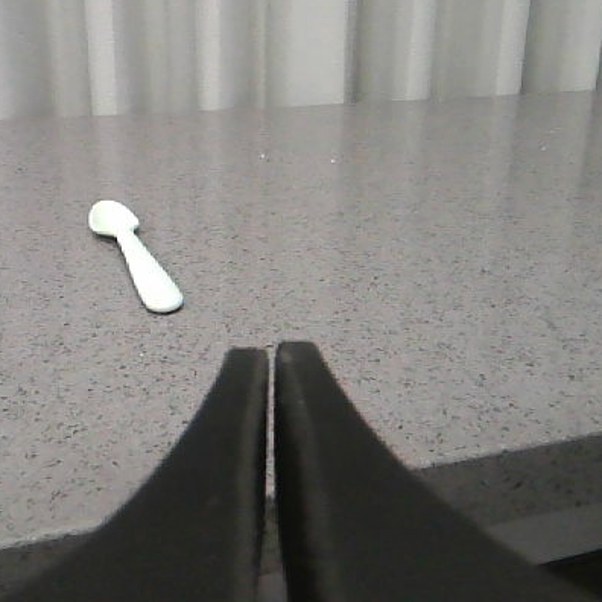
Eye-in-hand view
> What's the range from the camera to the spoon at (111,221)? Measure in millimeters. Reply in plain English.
Along the camera's viewing axis, the spoon at (111,221) is 505 millimeters out.
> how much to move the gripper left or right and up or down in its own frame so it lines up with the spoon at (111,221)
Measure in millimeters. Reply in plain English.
The in-plane displacement from the gripper axis to the spoon at (111,221) amounts to 98 millimeters to the left and 125 millimeters down.
